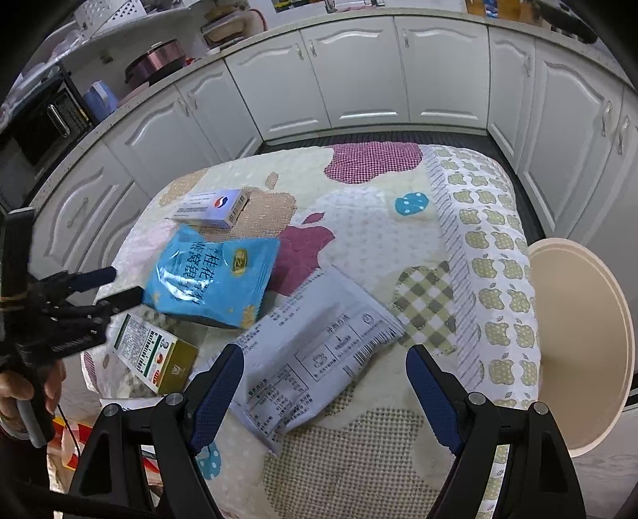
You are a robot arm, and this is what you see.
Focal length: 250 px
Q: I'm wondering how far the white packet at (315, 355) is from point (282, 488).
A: 96 millimetres.
